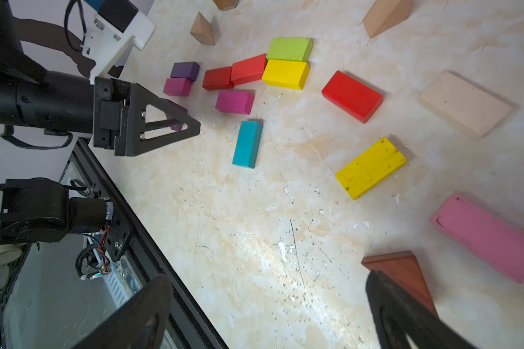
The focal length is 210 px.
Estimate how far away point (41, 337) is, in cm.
48.2
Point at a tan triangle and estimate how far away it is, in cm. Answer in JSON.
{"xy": [388, 12], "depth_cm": 22.4}
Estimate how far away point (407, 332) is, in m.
0.07
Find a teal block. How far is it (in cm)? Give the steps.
Pixel: (251, 128)
Edges: (243, 166), (252, 121)
Size in pixels = √((252 − 243)² + (166 − 121)²) = 46 px
Real size ≈ 6.1 cm
Distance = focal length × real size / size in pixels = 210 × 6.1 / 46 = 27.8 cm
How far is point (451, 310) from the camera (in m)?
0.17
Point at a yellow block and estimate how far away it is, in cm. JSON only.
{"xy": [380, 160], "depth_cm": 20.5}
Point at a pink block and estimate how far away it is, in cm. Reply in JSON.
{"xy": [491, 238], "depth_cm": 15.8}
